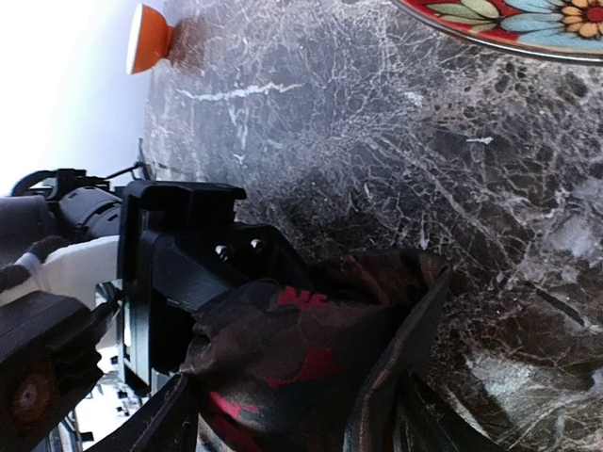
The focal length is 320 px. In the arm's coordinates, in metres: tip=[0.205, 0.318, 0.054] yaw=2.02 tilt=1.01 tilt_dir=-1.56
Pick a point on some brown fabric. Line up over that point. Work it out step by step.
Brown fabric: at (281, 358)
Spot straight below the gripper: (386, 350)
Error right in the picture: about 0.009 m (measured in the arm's xy plane; from this camera angle, the point appears left of the landing spot)
Error up in the picture: about 0.018 m (measured in the arm's xy plane; from this camera angle, the point appears below the landing spot)
Picture right, in the arm's axes = (cos(yaw), sin(yaw)) = (cos(2.02), sin(2.02)) = (-0.434, 0.901)
Picture up, in the arm's axes = (-sin(yaw), cos(yaw)) = (-0.901, -0.434)
Move = error right * picture right + error up * picture up = 0.009 * (-0.434, 0.901) + 0.018 * (-0.901, -0.434) = (-0.020, 0.000) m
Goal = tip + move = (0.205, 0.318) + (-0.020, 0.000) = (0.185, 0.318) m
Distance to move = sqrt((-0.020)^2 + 0.000^2) = 0.02000 m
Lined up before the move (within 0.02 m)? 0.02000 >= 0.02, so no
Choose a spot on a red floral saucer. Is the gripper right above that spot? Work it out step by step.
Red floral saucer: at (543, 37)
Spot straight below the gripper: (386, 350)
Error right in the picture: about 0.063 m
Error up in the picture: about 0.097 m
Picture right, in the arm's axes = (cos(yaw), sin(yaw)) = (cos(2.02), sin(2.02)) = (-0.434, 0.901)
Picture up, in the arm's axes = (-sin(yaw), cos(yaw)) = (-0.901, -0.434)
Move = error right * picture right + error up * picture up = 0.063 * (-0.434, 0.901) + 0.097 * (-0.901, -0.434) = (-0.115, 0.015) m
Goal = tip + move = (0.205, 0.318) + (-0.115, 0.015) = (0.090, 0.333) m
Distance to move = sqrt((-0.115)^2 + 0.015^2) = 0.116 m
Lined up (within 0.02 m)? 0.116 >= 0.02, so no
